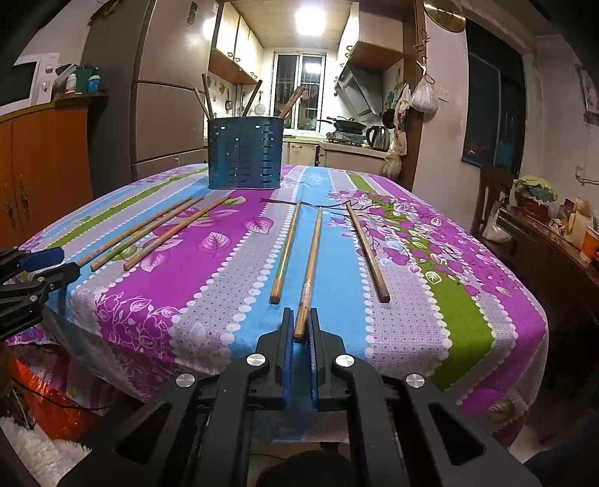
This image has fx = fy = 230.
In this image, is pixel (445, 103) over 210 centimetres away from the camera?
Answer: no
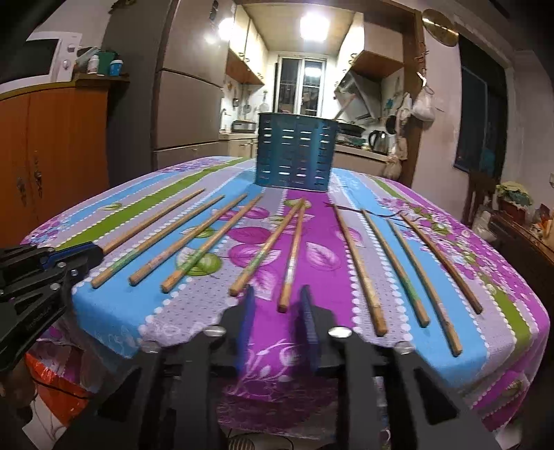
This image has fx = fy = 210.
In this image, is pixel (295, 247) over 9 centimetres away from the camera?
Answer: yes
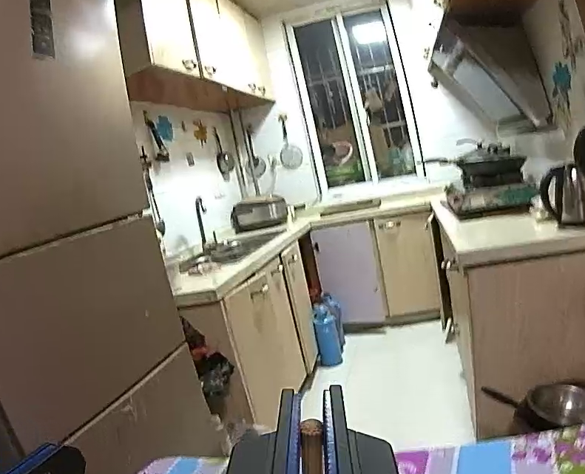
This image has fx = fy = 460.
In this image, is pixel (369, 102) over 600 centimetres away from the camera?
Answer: no
